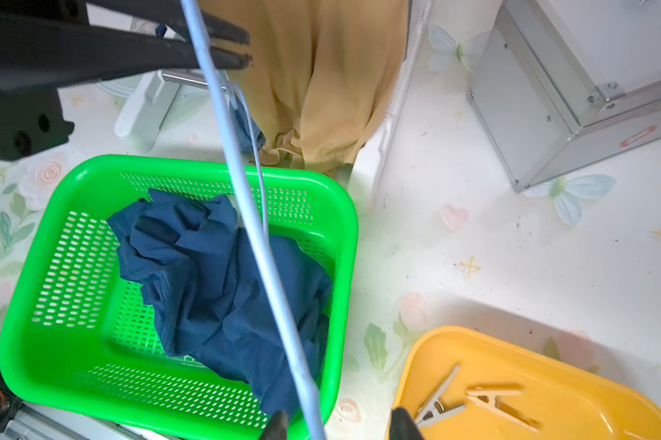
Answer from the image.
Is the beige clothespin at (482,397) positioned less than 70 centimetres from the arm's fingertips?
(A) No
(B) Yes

B

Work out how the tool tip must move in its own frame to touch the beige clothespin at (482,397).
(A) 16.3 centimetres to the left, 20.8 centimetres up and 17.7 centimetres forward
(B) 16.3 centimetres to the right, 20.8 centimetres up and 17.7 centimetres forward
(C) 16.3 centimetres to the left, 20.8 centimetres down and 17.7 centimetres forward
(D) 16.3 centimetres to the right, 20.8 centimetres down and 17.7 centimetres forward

D

